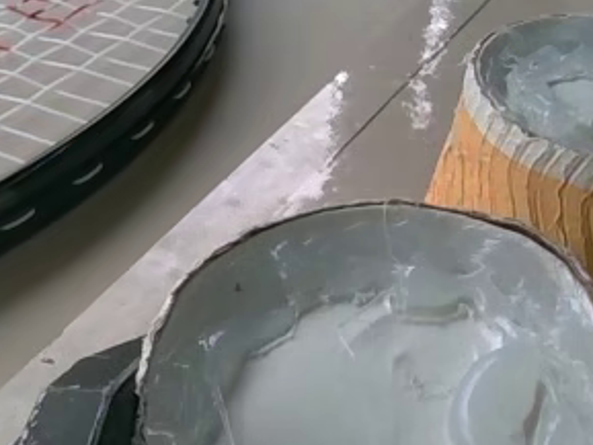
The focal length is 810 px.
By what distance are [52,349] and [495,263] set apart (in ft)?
0.424

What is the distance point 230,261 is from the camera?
96 millimetres

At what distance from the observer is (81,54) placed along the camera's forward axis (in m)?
0.296

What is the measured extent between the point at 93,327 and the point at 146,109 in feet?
0.281

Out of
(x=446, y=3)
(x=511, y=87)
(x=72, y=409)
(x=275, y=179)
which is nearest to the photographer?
(x=72, y=409)

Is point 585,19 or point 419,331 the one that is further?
point 585,19

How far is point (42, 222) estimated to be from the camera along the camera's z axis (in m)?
0.228

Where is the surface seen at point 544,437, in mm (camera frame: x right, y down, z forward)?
(25, 21, 79)

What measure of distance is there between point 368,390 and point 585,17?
0.320ft

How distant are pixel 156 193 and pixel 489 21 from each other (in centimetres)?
17.6

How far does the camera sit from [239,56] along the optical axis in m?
0.320

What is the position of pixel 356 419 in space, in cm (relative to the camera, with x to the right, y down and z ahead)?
(0.6, 2.1, 8.3)

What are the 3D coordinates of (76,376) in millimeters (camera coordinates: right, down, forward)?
(-23, 17, 86)

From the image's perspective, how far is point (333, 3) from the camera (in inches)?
14.18

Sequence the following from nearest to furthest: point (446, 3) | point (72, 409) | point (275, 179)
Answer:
point (72, 409) < point (275, 179) < point (446, 3)

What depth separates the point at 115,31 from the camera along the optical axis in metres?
0.309

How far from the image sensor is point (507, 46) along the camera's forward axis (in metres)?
0.146

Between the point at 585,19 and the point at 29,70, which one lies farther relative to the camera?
the point at 29,70

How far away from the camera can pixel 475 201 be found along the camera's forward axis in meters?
0.134

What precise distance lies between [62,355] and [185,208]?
0.065 m

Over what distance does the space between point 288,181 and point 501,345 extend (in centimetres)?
16.6

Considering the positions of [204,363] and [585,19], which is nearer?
[204,363]

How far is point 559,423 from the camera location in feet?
0.261
